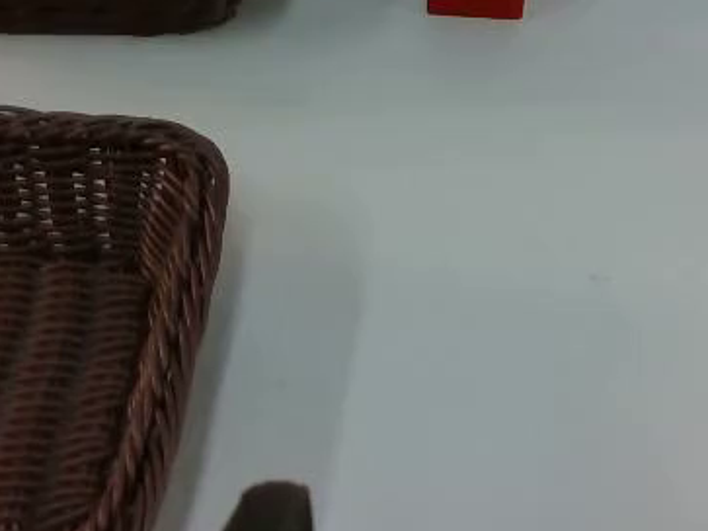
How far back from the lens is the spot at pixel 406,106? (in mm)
557 mm.
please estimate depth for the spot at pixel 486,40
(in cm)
58.5 cm.
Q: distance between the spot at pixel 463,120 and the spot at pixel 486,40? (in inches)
2.3 in.
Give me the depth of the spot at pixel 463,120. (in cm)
55.1 cm.
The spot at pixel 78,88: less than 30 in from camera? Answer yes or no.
Yes.
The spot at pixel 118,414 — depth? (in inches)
17.4 in.
